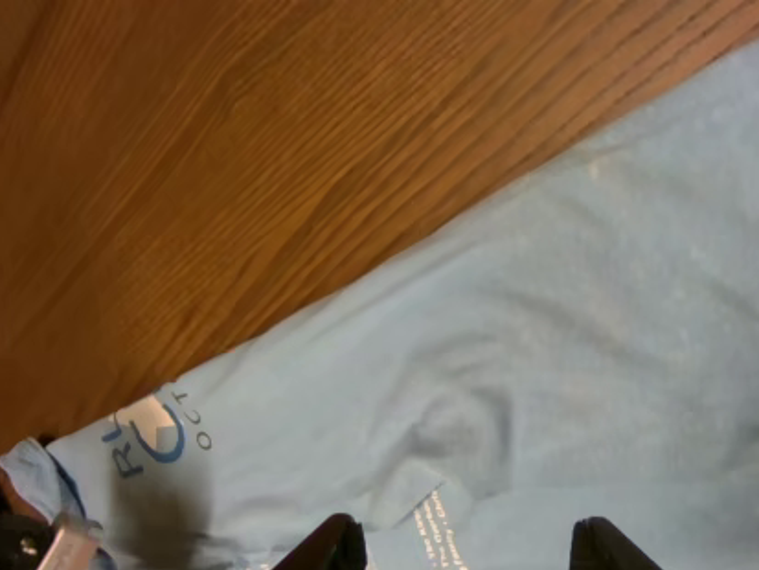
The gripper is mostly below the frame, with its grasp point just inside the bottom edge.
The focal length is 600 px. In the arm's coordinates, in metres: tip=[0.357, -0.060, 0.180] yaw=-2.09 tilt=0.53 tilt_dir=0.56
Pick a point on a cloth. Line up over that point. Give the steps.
Cloth: at (657, 355)
Going straight down, the gripper lands at: (666, 339)
Offset right in the image ≈ -0.004 m
Offset up in the image ≈ -0.008 m
Image right, in the arm's axes = (cos(yaw), sin(yaw)) = (cos(-2.09), sin(-2.09)) = (-0.496, -0.868)
Image up, in the arm's axes = (-sin(yaw), cos(yaw)) = (0.868, -0.496)
Move = offset right × image right + offset up × image up = -0.004 × (-0.496, -0.868) + (-0.008) × (0.868, -0.496) = (-0.005, 0.007) m
New position = tip + move = (0.357, -0.060) + (-0.005, 0.007) = (0.352, -0.053) m
Length of the move = √((-0.005)² + 0.007²) = 0.009 m
Lined up already (within 0.02 m)? 0.009 < 0.02, so yes
